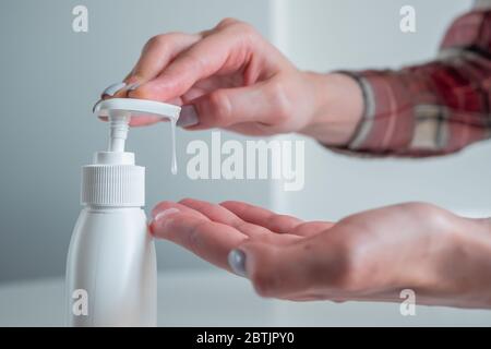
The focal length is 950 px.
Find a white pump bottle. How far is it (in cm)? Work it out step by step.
Location: (114, 231)
Edges: (105, 325), (127, 98)
Size in pixels = sqrt((127 - 105)^2 + (325 - 98)^2) = 228 px
Real size: about 11.7 cm
Distance = focal length * real size / size in pixels = 950 * 11.7 / 228 = 48.8 cm
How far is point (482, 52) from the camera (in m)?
0.733
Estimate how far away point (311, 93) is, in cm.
65.6
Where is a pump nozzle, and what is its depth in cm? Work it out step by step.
Location: (124, 116)
Edges: (96, 113), (178, 118)
Size in pixels = sqrt((178 - 96)^2 + (118 - 113)^2) = 82 px
Real size: about 4.3 cm
Distance = focal length * real size / size in pixels = 950 * 4.3 / 82 = 49.8 cm
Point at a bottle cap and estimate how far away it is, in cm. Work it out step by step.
Location: (117, 161)
Edges: (103, 206), (139, 99)
Size in pixels = sqrt((139 - 103)^2 + (206 - 99)^2) = 113 px
Real size: about 5.9 cm
Distance = focal length * real size / size in pixels = 950 * 5.9 / 113 = 49.6 cm
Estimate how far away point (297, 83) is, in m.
0.641
